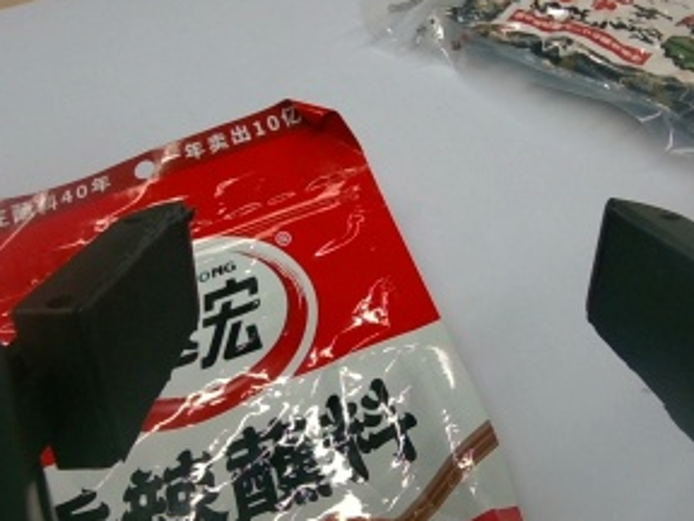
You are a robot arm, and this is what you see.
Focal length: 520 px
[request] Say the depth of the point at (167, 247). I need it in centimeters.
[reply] 9 centimetres.
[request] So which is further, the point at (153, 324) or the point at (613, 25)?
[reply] The point at (613, 25) is deeper.
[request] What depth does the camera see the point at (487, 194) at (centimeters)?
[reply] Around 22 centimetres.
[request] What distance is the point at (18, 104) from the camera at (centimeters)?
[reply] Somewhere near 28 centimetres.
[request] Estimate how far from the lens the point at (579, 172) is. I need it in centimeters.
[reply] Roughly 23 centimetres.
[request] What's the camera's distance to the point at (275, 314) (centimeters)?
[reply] I'd say 17 centimetres.
